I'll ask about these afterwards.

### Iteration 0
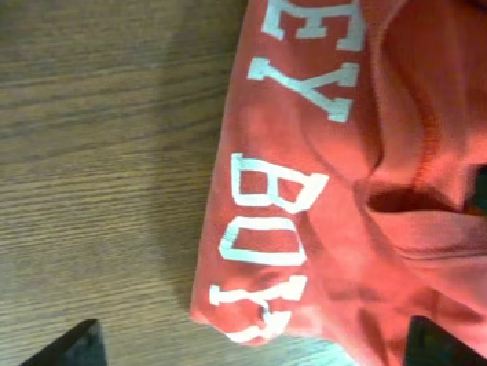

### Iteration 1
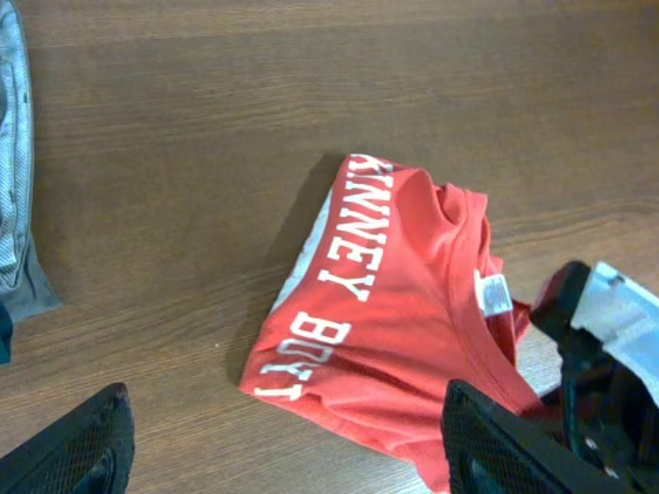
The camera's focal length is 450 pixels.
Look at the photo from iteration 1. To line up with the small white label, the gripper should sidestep right.
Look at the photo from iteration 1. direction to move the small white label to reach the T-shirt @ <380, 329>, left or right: left
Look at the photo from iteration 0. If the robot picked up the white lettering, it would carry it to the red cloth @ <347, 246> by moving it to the right in the frame.
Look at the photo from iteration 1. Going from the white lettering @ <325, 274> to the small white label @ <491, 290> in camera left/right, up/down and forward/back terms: 145 mm to the right, 15 mm down and 30 mm forward.
